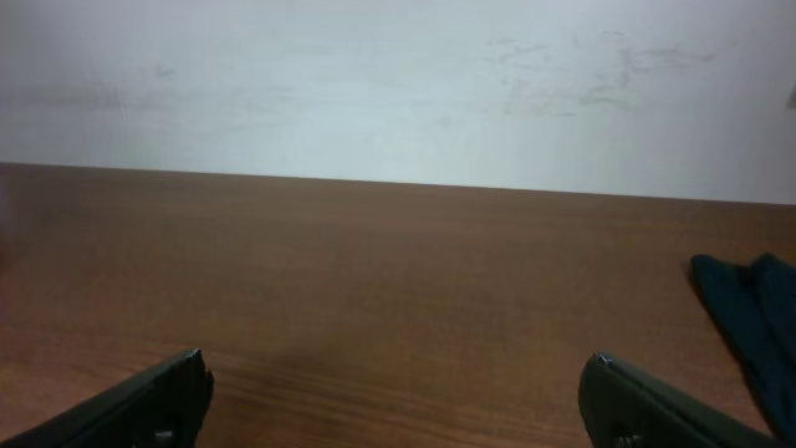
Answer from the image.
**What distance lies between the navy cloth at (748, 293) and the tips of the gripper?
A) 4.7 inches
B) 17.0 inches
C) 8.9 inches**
B)

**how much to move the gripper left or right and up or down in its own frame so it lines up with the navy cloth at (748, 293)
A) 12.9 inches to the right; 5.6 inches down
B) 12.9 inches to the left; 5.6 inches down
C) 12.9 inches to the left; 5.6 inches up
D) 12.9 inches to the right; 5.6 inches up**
A)

